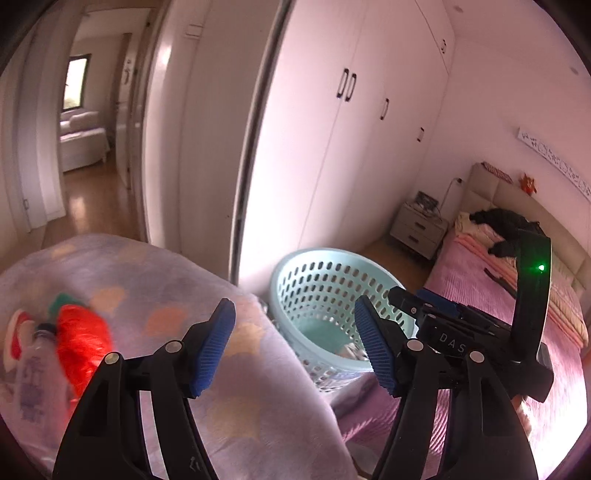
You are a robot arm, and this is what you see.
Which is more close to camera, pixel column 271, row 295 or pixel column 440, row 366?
pixel column 440, row 366
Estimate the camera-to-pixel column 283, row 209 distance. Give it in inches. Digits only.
32.4
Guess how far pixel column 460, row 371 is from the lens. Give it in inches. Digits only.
2.5
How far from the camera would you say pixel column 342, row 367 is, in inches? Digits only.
9.6
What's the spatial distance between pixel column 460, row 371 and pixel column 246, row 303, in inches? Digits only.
9.7
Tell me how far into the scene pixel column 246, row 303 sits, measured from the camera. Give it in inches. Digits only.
10.7
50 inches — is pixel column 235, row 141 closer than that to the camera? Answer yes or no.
yes
